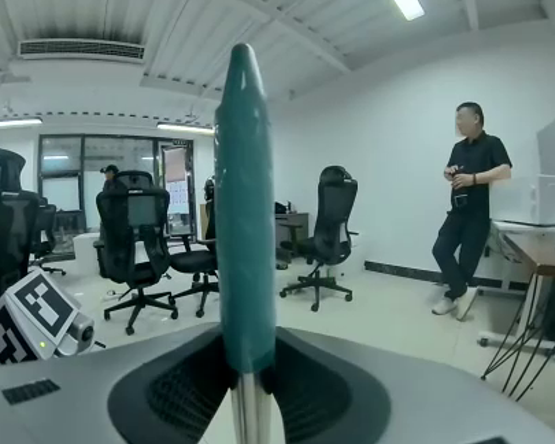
1. Depth of the spot at pixel [340, 284] from the viewer? (in m) Leave out the unit.
2.19
2. Would you say the spot at pixel [261, 48] lies more than 1.2 metres from where the camera is? Yes or no?
Yes
3. Which one's further back, the spot at pixel [81, 102] or the spot at pixel [213, 266]?
spot at pixel [81, 102]
4. Less than 6 metres from the camera: is that where the spot at pixel [311, 159] is? Yes or no?
Yes
5. Where along the depth axis is the spot at pixel [204, 298], counting from the camera? (in m) Leave out the unit.
1.65
6. What's the depth to the spot at pixel [339, 324]? (in m) Leave out the unit.
1.44
7. For the log: distance between the spot at pixel [339, 324] and the spot at pixel [213, 266]? (in m) Leave out the unit.
1.09
